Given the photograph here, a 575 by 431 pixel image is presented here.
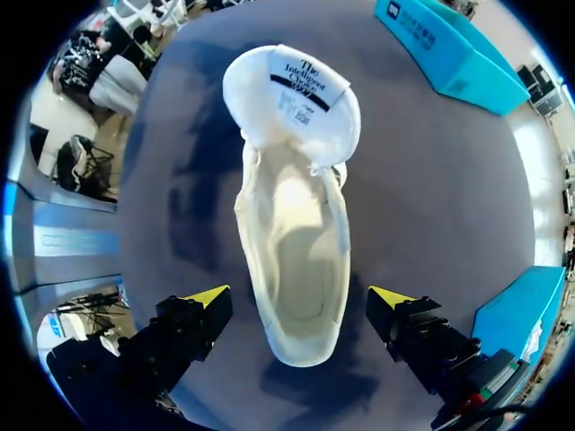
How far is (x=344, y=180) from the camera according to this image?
213 millimetres

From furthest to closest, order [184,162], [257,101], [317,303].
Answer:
[184,162]
[317,303]
[257,101]

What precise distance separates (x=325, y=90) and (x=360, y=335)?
26.0 cm

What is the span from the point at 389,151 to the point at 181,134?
1.051 ft

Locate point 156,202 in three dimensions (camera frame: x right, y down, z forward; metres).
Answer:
(-0.225, -0.029, 0.235)

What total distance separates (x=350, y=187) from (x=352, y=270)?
0.331 ft

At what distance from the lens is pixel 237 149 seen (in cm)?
23.3

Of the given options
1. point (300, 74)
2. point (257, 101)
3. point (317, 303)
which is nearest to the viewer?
point (300, 74)

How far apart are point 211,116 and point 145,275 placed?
28.0 cm

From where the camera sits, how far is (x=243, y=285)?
21.9 centimetres

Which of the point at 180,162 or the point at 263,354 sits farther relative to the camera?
the point at 180,162

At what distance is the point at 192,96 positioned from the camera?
9.81 inches

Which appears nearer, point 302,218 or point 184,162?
point 302,218

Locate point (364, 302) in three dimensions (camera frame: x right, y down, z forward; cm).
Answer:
(8.0, 10.2, 21.1)

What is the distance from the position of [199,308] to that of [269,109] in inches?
4.48

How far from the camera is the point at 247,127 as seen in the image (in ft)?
0.34

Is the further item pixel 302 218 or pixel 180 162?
pixel 180 162

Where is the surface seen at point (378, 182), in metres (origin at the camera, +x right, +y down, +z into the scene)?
(0.099, -0.048, 0.221)

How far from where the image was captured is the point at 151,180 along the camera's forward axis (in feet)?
0.78

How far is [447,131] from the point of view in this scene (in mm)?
220

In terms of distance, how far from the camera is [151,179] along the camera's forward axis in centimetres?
23.9

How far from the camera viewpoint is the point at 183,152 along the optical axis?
239 mm

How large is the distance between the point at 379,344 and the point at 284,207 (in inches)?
8.88
